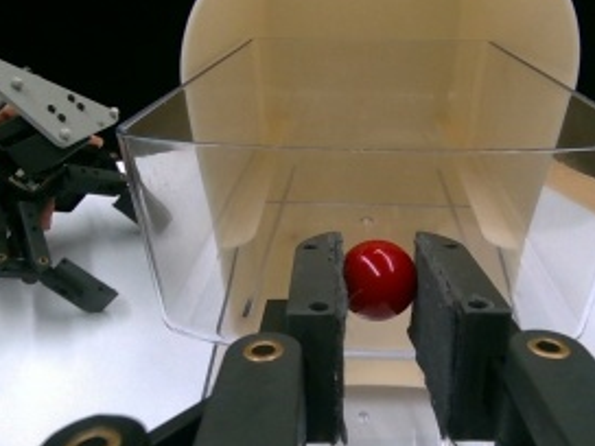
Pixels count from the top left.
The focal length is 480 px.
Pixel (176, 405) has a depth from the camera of 254 millimeters.
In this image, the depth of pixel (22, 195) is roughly 309 millimeters.
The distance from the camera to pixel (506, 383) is 68 millimeters.
